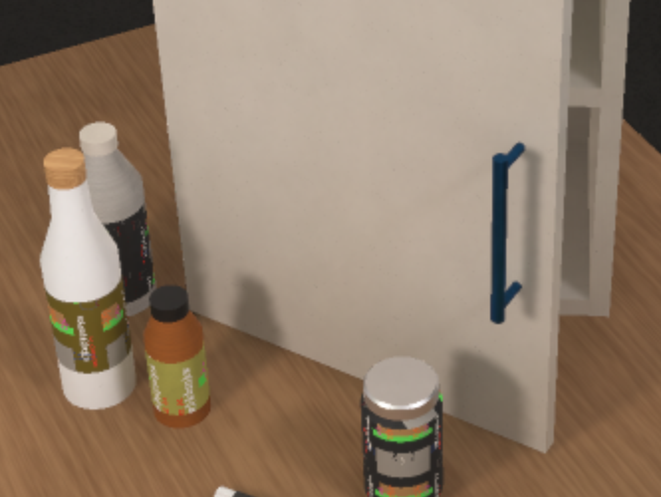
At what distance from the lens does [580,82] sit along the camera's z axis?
143.1 centimetres

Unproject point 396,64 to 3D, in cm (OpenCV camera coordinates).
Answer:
(4.6, -13.1, 129.7)

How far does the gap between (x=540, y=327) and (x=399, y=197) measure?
0.144 m

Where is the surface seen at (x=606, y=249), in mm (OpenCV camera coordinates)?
(232, 1, 1525)

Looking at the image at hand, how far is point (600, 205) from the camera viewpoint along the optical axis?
1.496 meters

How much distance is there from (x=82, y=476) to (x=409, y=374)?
28.3 centimetres

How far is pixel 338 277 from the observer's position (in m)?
1.465

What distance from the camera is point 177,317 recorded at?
1.432 metres

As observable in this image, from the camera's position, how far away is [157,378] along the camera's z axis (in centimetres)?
146.5

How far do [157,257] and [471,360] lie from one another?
360mm

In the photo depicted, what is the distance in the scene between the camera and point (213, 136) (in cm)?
145.2

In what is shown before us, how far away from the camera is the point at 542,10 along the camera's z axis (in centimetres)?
119.5

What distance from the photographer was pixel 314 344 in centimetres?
153.2
